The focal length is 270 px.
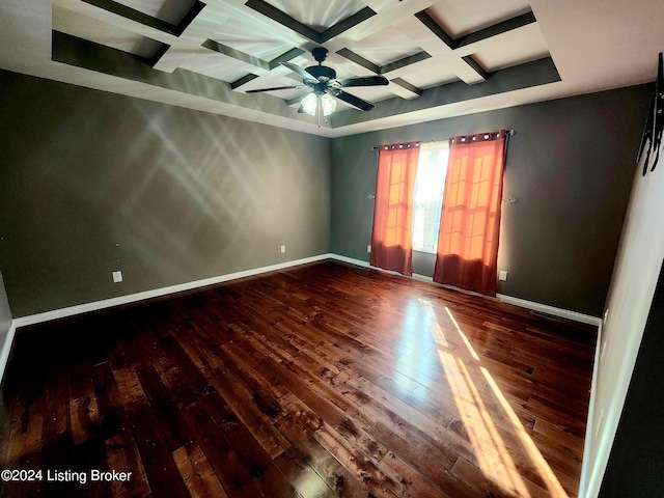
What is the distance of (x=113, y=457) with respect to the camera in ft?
4.60

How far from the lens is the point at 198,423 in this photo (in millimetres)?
1610

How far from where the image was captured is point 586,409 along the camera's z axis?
173cm

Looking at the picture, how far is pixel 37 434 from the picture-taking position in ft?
4.99

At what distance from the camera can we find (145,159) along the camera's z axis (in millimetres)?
3178

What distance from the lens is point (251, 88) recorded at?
10.4ft

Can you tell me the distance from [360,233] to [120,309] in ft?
11.8

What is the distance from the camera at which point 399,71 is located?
262cm

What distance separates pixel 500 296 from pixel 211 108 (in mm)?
4305

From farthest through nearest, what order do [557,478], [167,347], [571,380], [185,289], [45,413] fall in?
[185,289]
[167,347]
[571,380]
[45,413]
[557,478]

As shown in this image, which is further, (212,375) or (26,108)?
(26,108)

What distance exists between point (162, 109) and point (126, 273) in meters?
1.99

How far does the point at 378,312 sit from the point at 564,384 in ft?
5.34

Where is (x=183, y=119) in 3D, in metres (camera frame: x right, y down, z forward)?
(-1.86, -1.61, 3.39)

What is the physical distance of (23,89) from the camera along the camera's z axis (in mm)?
2473

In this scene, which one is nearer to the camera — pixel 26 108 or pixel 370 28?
pixel 370 28

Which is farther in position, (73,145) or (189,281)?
(189,281)

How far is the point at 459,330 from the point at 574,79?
2.43 m

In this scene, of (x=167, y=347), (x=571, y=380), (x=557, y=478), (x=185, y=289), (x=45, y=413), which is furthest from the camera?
(x=185, y=289)

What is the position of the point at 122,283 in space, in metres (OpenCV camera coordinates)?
(-2.45, 0.41, 3.19)

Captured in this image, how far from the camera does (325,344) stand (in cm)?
245

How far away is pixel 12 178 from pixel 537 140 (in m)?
5.24

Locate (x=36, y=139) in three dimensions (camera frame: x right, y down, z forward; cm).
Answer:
(-280, -104, 258)
